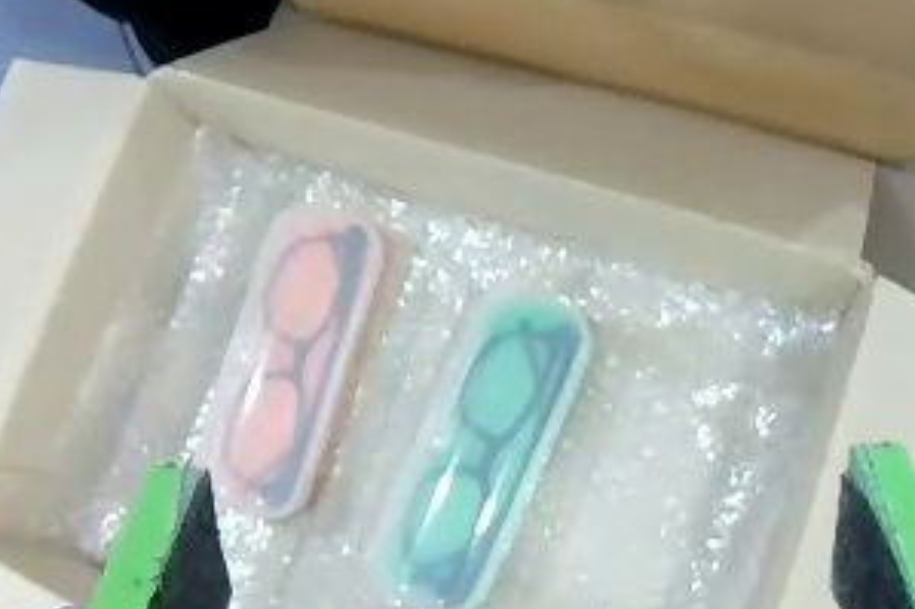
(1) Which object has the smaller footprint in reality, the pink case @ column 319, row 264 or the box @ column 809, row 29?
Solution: pink case
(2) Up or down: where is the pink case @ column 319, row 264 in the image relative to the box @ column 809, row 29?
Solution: down
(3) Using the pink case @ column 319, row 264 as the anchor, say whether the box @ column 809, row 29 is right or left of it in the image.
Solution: right
